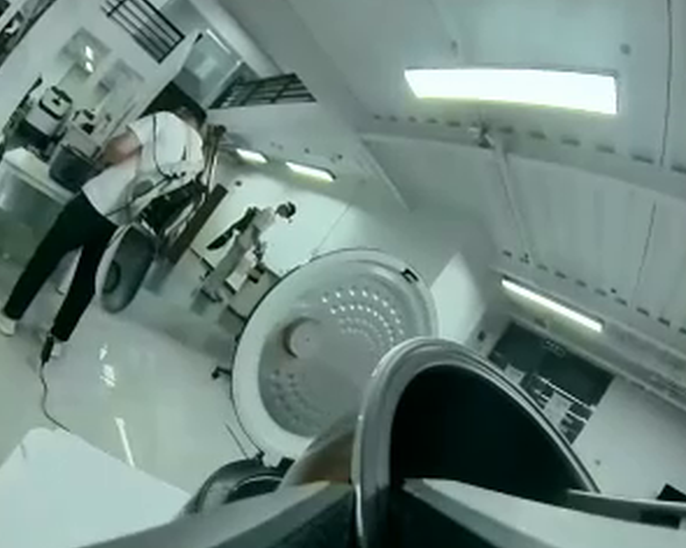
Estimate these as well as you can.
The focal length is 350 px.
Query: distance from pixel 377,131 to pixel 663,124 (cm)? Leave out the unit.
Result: 237.2
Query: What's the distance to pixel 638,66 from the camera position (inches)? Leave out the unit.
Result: 48.2
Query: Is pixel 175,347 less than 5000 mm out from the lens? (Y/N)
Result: Y.
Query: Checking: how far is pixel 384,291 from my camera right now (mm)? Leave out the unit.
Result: 403
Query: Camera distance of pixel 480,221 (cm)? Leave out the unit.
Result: 372.0
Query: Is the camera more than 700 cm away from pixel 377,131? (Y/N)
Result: N.
